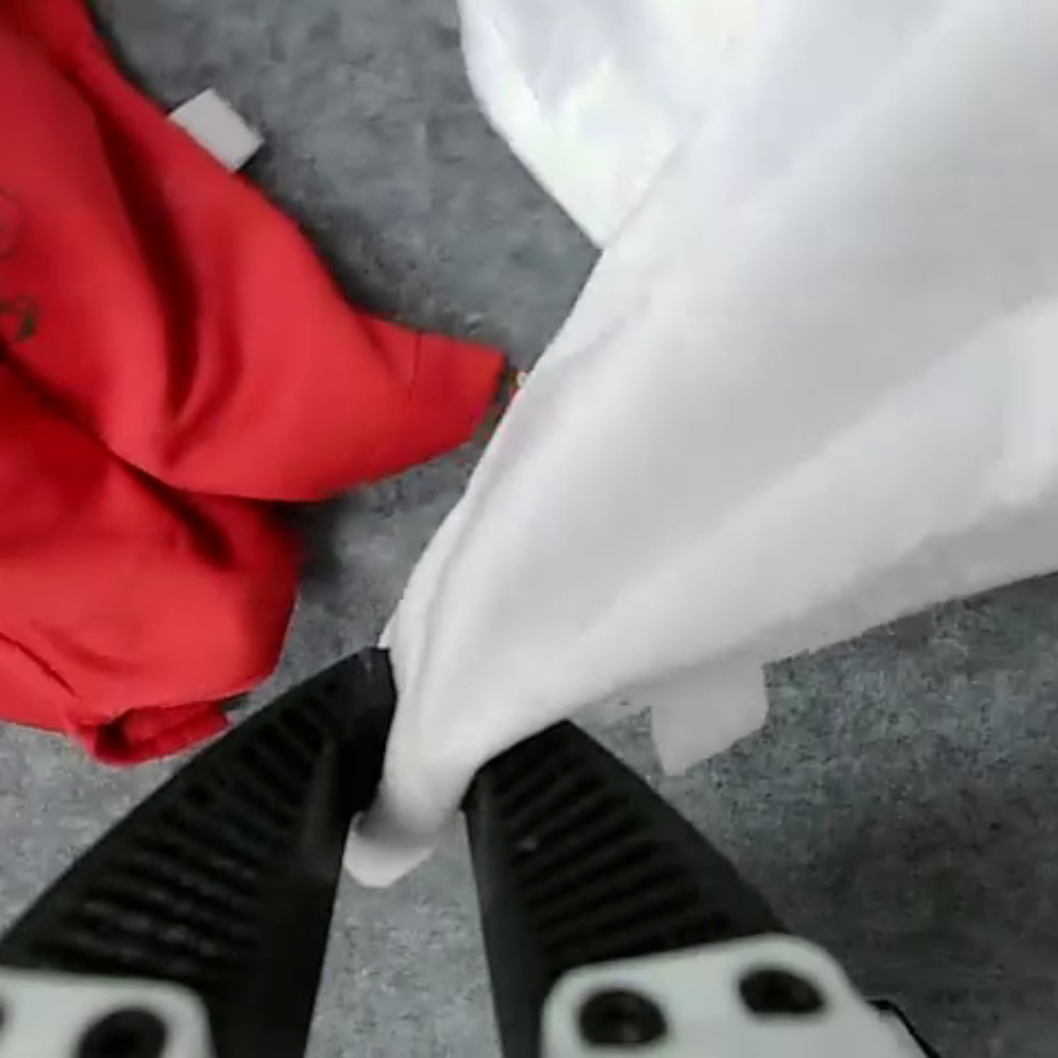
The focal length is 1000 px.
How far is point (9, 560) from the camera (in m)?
0.184
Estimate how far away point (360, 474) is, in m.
0.202
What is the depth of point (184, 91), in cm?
20.2
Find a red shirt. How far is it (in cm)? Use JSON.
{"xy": [60, 353], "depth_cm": 17.7}
